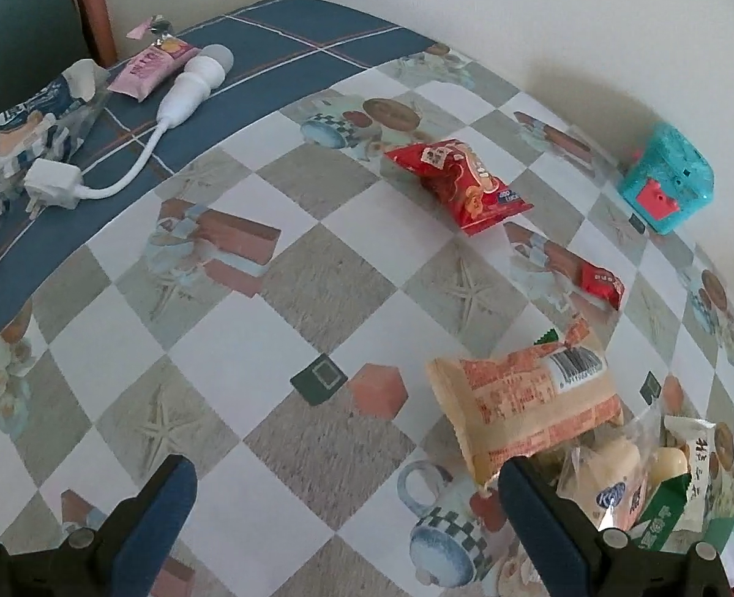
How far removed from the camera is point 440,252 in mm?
244

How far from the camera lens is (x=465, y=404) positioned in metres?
0.16

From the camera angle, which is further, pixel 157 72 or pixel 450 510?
pixel 157 72

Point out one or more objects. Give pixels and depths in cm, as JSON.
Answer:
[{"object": "checked worktop", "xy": [298, 313], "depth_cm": 21.0}]

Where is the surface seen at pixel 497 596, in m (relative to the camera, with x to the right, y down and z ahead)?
(0.077, 0.159, 0.150)

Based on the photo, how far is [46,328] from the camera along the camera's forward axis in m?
0.18

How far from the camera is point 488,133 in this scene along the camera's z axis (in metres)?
0.32

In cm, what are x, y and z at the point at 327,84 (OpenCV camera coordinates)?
(-3.5, -20.8, 32.1)

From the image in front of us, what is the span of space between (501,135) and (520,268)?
0.507 feet

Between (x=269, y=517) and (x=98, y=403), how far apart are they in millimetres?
118

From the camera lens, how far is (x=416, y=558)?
15.8 cm

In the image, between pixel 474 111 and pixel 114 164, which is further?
pixel 474 111

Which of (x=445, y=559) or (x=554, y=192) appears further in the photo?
(x=554, y=192)

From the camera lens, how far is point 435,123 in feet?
1.02

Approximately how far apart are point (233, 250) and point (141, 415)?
0.11m

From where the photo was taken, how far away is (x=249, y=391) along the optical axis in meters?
0.19

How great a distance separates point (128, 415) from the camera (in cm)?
16.9

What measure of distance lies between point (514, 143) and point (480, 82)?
107mm
